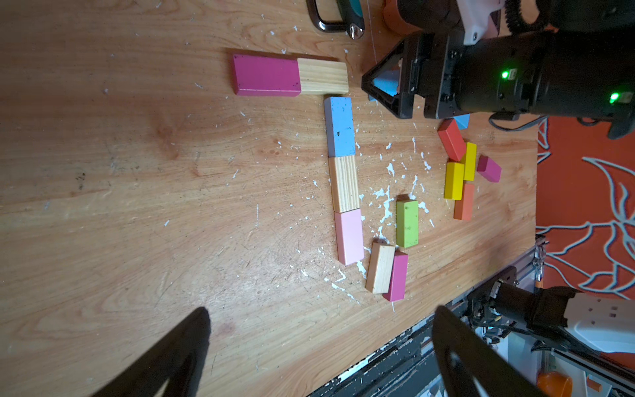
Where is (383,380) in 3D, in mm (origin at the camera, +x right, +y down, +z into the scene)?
(93, 263, 332)

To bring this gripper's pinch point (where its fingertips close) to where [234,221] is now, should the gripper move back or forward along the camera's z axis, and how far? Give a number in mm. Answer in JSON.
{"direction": "forward", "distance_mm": 115}

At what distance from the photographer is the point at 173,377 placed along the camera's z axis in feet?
0.258

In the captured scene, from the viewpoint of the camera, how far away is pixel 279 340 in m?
0.241

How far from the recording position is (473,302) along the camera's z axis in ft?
1.430

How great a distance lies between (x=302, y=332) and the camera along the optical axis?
0.836 feet

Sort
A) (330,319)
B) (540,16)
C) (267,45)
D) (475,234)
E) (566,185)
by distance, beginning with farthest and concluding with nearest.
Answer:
(566,185) > (475,234) > (330,319) > (267,45) > (540,16)

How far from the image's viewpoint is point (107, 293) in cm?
16.7

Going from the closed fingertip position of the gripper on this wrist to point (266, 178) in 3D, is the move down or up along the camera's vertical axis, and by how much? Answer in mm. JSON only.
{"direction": "up", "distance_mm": 63}

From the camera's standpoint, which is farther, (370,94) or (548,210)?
(548,210)

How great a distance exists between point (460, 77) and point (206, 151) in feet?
0.759

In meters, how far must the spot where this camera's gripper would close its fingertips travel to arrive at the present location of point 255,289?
0.150

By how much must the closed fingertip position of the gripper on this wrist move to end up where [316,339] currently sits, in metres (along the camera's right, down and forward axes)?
(-0.006, 0.114, 0.169)

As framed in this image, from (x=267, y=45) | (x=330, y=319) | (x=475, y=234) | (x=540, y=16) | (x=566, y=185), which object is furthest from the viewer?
(x=566, y=185)

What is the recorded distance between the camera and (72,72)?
0.494ft

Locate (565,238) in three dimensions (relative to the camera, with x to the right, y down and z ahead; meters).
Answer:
(0.665, 0.119, 0.603)

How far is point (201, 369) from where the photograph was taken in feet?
0.299

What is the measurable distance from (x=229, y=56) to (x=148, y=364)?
8.29 inches

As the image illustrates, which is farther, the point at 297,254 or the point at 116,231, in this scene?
the point at 297,254

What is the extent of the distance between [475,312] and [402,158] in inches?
13.71

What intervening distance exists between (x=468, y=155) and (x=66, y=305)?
501mm

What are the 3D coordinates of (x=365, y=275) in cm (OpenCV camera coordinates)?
(6.0, 10.5, 29.8)

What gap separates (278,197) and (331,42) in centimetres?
17.2

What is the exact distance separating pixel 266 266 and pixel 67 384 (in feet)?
0.510

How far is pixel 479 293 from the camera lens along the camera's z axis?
17.66 inches

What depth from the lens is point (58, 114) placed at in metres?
0.149

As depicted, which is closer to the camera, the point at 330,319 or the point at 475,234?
the point at 330,319
